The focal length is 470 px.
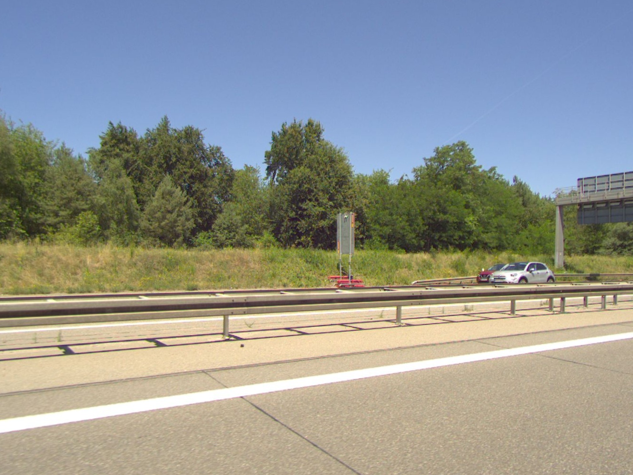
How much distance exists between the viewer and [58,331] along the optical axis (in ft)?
25.2

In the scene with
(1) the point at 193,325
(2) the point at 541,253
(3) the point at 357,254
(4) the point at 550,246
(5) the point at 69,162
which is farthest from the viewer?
(4) the point at 550,246

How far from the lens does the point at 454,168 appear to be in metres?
55.7

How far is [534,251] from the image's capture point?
53.2 metres

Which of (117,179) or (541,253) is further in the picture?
(541,253)

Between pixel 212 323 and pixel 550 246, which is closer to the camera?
pixel 212 323

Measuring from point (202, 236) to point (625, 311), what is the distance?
46311 mm

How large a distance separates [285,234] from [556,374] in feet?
156

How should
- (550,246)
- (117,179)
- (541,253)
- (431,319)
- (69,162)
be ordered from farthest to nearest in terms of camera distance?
(550,246) > (541,253) > (117,179) > (69,162) > (431,319)

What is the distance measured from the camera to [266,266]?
30938 millimetres

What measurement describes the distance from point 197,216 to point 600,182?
138 feet

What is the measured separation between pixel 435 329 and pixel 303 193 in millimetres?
43798

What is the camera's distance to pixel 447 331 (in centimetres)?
860

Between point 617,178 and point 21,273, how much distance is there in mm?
49403

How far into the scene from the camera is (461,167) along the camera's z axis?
5908 cm

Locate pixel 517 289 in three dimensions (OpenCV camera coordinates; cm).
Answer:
(485, 124, 1174)

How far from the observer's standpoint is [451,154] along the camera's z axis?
193 ft

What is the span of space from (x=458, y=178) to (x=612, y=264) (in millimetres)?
20925

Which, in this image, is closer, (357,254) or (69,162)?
(357,254)

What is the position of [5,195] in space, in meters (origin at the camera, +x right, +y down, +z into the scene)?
(-28.58, -3.72, 41.03)

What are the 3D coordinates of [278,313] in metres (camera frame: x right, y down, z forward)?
(-0.89, 1.70, 10.84)

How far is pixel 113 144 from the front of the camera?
59.7 metres

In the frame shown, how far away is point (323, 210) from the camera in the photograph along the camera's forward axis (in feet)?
161
